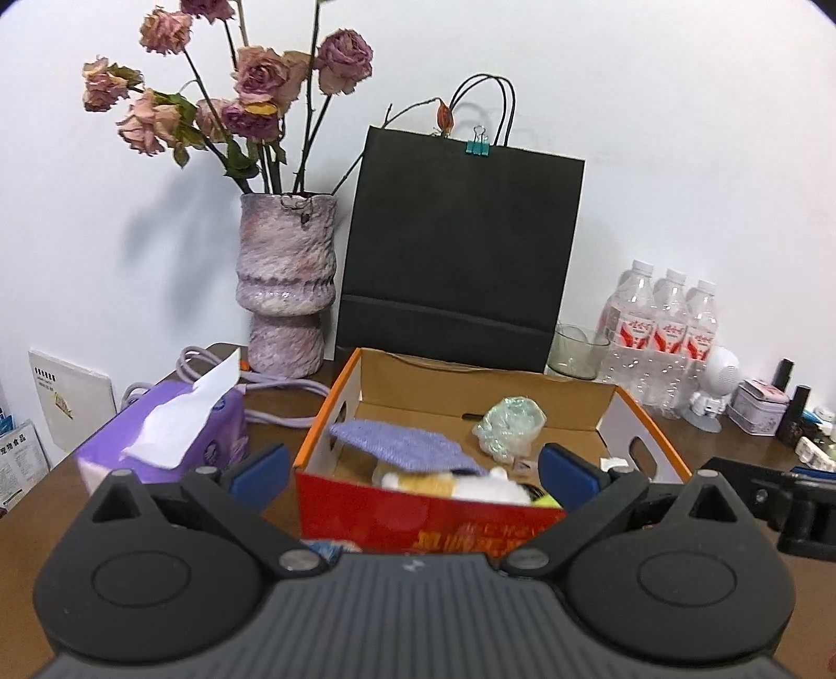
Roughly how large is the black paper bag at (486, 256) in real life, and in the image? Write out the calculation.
Physical size ≈ 24.7 cm
Edge pixels: (349, 236), (567, 268)
Apparent size = √((567 − 349)² + (268 − 236)²) = 220 px
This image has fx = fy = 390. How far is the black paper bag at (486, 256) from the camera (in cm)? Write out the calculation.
Depth = focal length × physical size ÷ apparent size = 390 × 24.7 ÷ 220 = 43.8 cm
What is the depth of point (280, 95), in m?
0.299
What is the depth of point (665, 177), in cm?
45.1
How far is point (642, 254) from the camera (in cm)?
50.0
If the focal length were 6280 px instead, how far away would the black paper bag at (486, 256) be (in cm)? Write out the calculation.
Depth = focal length × physical size ÷ apparent size = 6280 × 24.7 ÷ 220 = 705.1 cm
